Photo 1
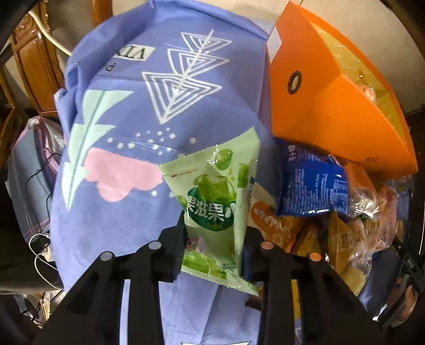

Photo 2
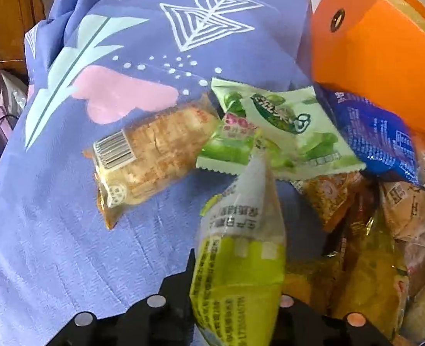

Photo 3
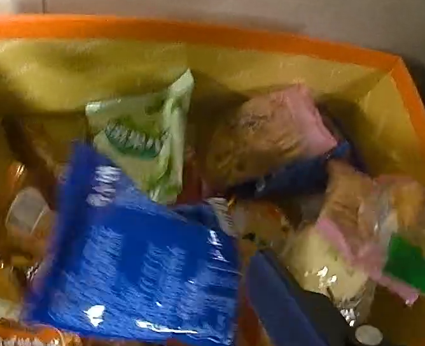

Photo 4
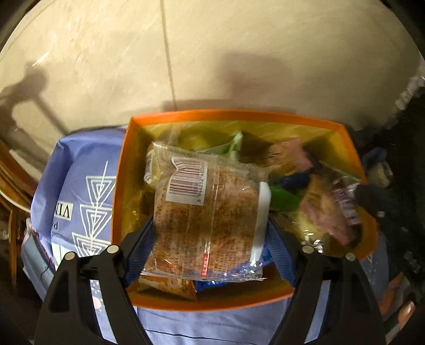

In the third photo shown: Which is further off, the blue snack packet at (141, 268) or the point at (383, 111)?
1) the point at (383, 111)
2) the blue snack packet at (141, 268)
1
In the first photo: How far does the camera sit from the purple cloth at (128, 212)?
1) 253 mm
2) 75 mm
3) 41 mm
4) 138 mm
4
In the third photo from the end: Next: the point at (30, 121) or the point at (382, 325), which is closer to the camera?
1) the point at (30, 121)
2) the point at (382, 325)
2
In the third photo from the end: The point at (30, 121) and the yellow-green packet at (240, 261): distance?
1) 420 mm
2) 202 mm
2
